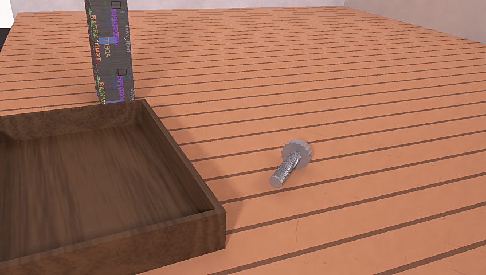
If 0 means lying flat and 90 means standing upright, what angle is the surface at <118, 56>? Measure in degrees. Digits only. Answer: 90
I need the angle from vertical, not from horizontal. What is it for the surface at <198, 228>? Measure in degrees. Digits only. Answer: 0
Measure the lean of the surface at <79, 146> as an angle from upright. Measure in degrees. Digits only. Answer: 90
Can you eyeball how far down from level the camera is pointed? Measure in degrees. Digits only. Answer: 26
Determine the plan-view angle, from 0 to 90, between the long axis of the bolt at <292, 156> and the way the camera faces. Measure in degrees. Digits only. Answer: 24
